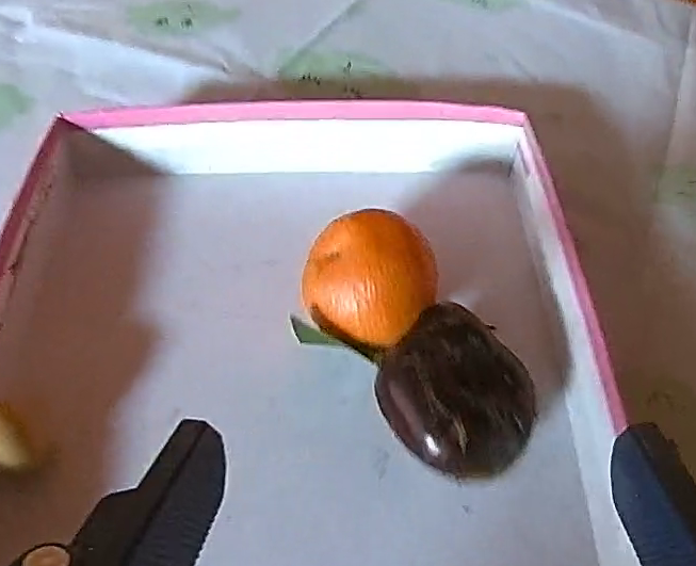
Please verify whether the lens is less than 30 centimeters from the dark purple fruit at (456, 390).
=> Yes.
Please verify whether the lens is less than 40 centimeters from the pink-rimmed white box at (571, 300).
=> Yes.
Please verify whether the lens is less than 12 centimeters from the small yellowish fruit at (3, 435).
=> No.
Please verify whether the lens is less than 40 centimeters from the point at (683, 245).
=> Yes.
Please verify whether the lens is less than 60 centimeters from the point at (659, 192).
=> Yes.
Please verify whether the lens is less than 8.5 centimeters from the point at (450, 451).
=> No.
